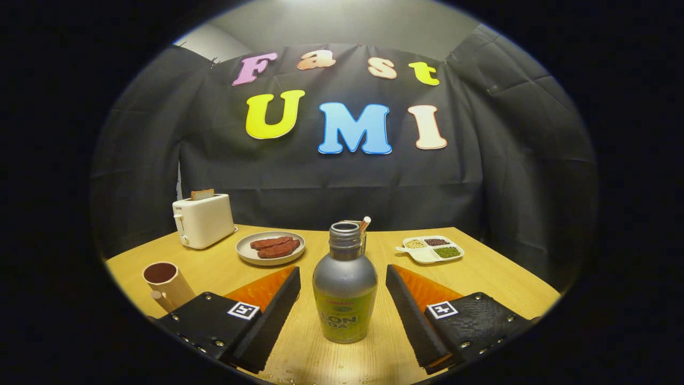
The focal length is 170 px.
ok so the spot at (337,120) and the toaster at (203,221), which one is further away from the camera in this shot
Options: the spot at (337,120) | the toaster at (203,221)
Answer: the spot at (337,120)
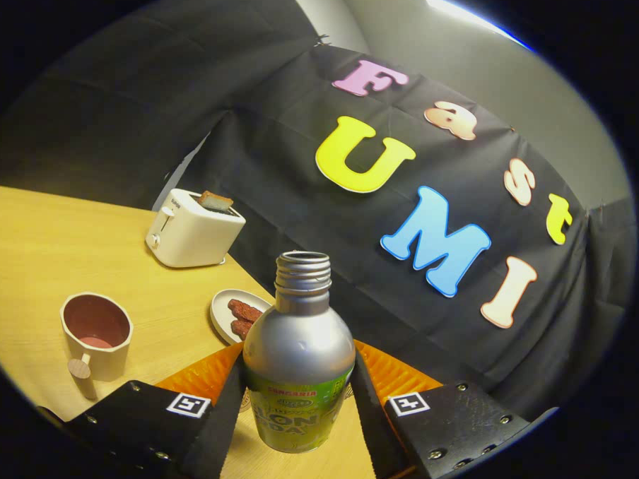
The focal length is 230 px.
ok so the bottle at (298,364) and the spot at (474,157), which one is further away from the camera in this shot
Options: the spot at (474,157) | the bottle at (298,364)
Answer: the spot at (474,157)
